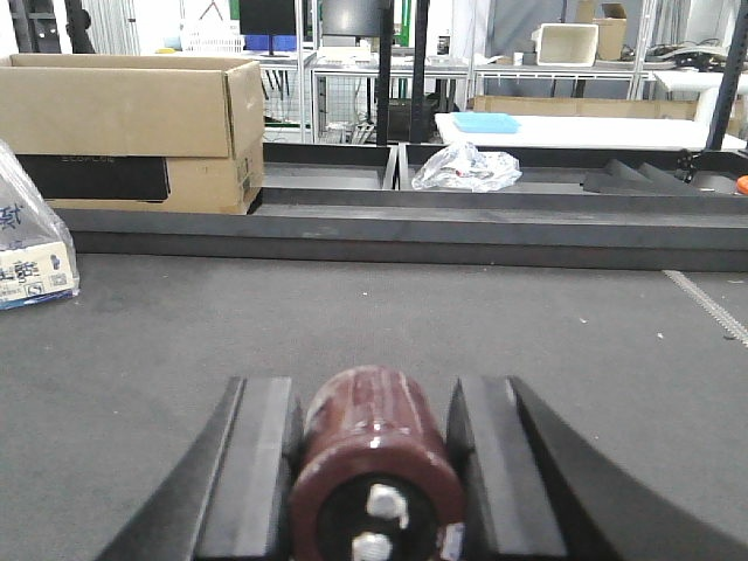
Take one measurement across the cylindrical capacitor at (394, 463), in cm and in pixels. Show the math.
Actual span: about 2.2 cm
Endpoints: (303, 463), (448, 463)
Span in the image = 448 - 303 = 145 px
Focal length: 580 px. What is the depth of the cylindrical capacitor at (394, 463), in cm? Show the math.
Distance = focal length * actual span / span in the image = 580 * 2.2 / 145 = 8.8 cm
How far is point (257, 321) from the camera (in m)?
0.76
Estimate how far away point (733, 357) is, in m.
0.69
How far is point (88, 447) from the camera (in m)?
0.55
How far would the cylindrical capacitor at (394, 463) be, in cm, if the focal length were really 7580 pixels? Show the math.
Distance = focal length * actual span / span in the image = 7580 * 2.2 / 145 = 115.0 cm
